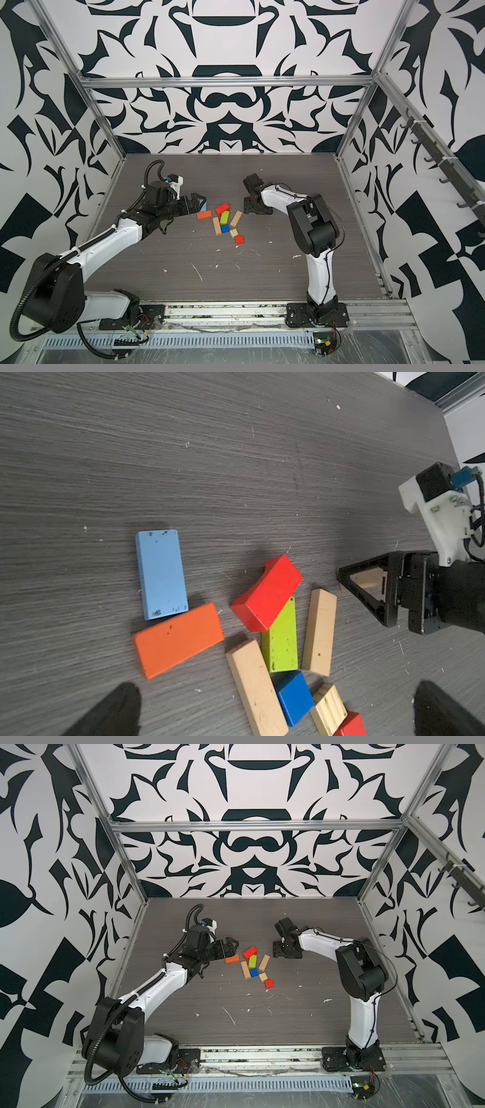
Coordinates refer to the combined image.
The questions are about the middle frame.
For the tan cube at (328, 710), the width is 32 mm.
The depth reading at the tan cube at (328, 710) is 262 mm.
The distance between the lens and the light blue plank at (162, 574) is 211 mm.
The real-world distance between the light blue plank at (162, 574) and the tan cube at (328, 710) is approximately 189 mm.
